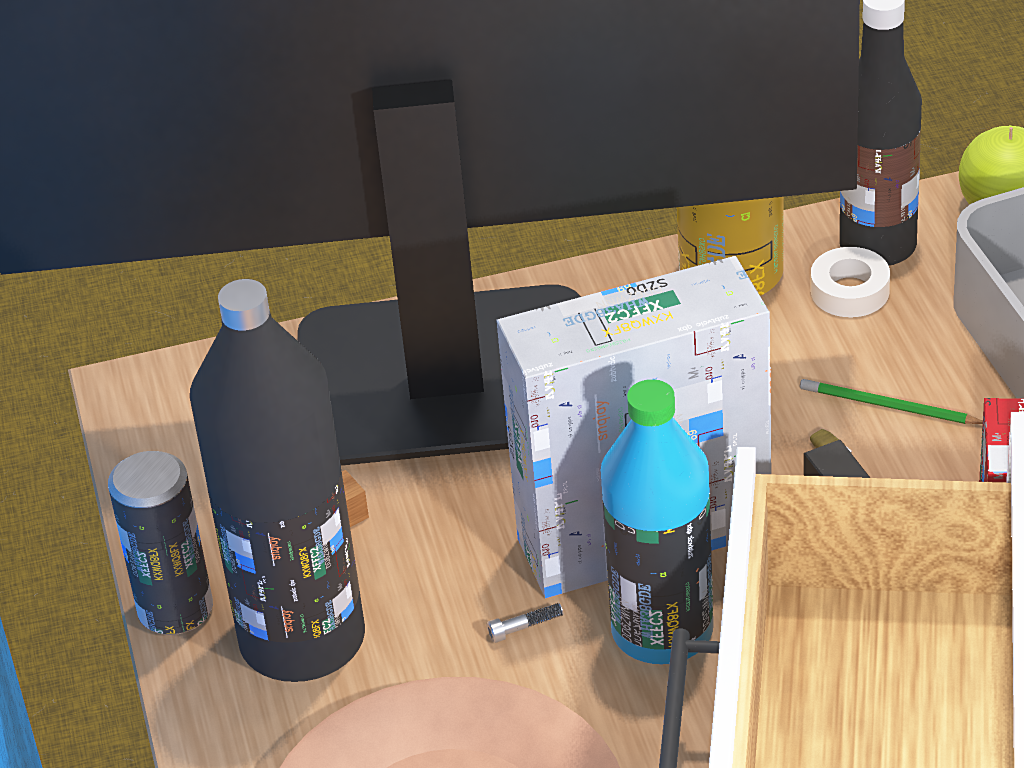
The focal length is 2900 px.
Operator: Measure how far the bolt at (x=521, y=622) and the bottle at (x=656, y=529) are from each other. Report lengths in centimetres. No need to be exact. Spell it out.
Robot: sixteen centimetres
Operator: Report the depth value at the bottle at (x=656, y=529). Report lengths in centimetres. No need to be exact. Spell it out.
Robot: one hundred eighty-seven centimetres
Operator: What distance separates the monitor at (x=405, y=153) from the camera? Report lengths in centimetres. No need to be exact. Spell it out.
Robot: one hundred ninety-nine centimetres
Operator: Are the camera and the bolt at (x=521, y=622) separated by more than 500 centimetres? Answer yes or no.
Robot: no
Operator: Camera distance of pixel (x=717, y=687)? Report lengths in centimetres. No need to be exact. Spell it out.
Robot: one hundred seventy-six centimetres
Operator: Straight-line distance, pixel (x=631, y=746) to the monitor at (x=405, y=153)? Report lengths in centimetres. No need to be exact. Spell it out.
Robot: forty-three centimetres
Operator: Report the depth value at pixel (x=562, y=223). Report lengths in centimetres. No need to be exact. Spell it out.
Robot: three hundred sixty-three centimetres
